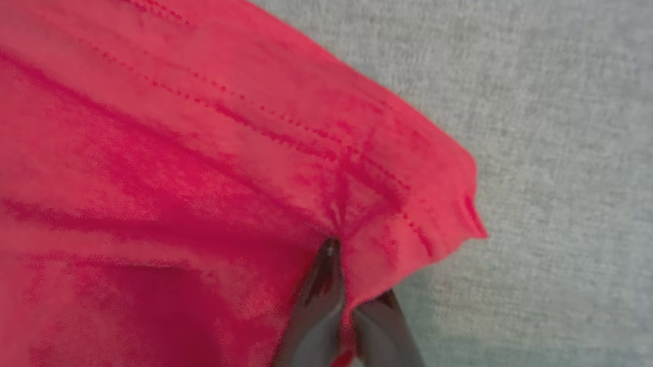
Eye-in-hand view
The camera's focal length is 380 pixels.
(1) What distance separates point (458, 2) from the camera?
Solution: 0.078 metres or so.
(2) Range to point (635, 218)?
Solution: Estimated at 0.084 metres.
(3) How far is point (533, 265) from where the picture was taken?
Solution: It's roughly 0.085 metres from the lens.
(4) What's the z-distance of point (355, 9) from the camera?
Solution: Maybe 0.079 metres.
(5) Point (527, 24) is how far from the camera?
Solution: I'd say 0.079 metres.
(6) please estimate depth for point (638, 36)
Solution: It's about 0.079 metres away.
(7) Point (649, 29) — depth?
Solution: Point (649, 29) sits about 0.079 metres away.
